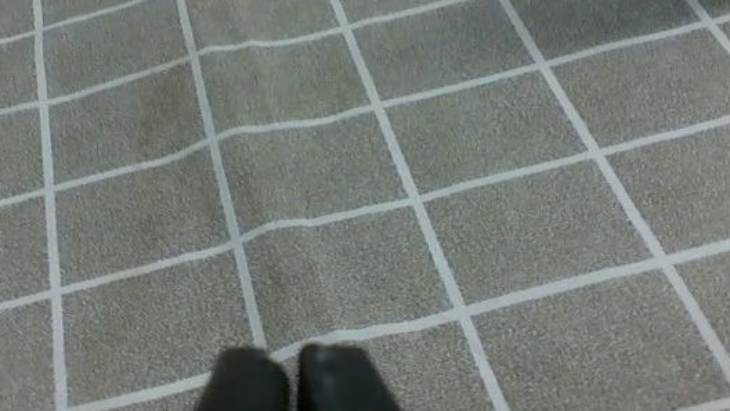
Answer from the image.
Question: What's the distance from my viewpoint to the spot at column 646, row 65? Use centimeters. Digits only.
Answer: 35.3

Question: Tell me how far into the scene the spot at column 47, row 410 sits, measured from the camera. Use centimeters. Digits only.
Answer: 29.0

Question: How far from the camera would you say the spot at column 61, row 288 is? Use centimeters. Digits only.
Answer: 31.8

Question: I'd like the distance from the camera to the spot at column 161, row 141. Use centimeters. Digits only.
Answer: 35.5

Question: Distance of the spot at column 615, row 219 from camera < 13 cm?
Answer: no

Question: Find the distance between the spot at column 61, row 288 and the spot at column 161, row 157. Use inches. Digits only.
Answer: 2.0

